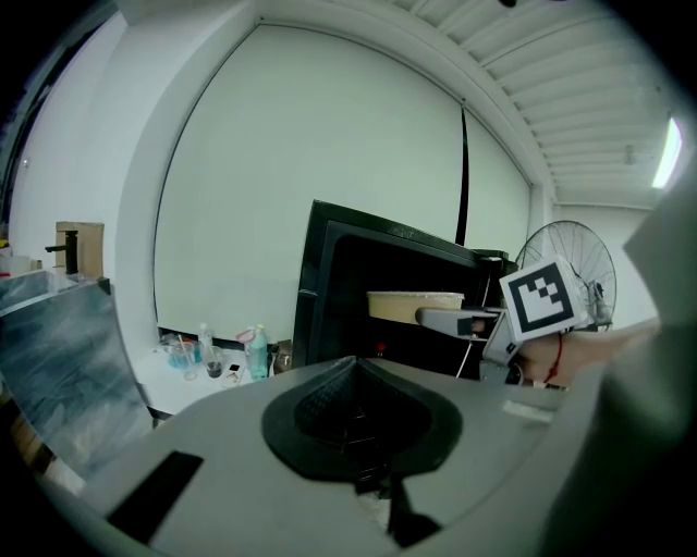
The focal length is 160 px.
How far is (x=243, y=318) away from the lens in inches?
25.96

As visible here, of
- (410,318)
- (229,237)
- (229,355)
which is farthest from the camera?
(229,355)

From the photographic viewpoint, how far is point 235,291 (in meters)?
0.636

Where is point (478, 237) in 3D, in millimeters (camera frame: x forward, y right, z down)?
(1061, 986, -309)

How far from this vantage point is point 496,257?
0.268m

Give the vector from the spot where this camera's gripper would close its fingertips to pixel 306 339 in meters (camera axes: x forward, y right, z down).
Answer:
(0.092, -0.065, 0.028)

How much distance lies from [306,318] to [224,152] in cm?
86.5

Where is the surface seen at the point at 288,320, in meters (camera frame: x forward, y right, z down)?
(0.724, -0.290, 0.199)

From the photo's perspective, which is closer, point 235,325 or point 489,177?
point 235,325

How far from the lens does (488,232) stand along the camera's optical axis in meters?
1.104

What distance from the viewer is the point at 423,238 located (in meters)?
0.232

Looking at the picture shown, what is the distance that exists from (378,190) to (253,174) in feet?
1.960

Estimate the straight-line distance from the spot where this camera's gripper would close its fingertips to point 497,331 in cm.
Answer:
14.1

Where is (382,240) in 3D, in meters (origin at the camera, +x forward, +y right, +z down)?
(0.211, 0.043, -0.049)

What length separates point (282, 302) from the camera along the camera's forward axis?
2.325ft

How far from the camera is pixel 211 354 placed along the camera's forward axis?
554 mm

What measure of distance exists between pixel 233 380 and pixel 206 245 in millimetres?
595

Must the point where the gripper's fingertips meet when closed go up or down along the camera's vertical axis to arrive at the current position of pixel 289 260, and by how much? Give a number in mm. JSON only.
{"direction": "up", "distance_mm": 129}

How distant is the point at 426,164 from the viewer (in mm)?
837

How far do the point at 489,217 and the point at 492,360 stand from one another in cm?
152.4

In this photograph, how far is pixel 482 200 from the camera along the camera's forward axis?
1.040 metres

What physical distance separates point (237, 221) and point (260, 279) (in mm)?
270

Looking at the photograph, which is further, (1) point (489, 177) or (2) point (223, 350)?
(1) point (489, 177)

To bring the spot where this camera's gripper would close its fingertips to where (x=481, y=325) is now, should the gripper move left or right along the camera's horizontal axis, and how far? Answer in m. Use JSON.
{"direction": "right", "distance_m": 0.137}

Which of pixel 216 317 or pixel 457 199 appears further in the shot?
pixel 457 199

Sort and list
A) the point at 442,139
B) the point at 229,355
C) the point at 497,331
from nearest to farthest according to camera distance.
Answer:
the point at 497,331 → the point at 229,355 → the point at 442,139

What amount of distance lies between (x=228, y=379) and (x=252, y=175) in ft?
2.924
